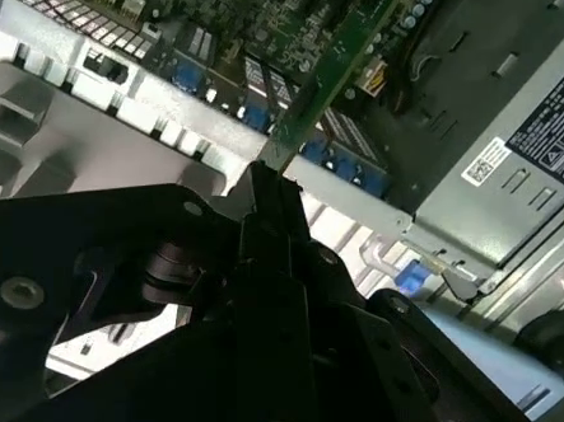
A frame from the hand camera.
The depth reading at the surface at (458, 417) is 11 cm.
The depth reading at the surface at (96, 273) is 9 cm.
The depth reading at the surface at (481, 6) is 32 cm.
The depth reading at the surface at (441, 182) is 27 cm.
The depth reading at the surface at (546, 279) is 52 cm.
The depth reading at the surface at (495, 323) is 55 cm.
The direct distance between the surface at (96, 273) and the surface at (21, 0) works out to 17 cm.
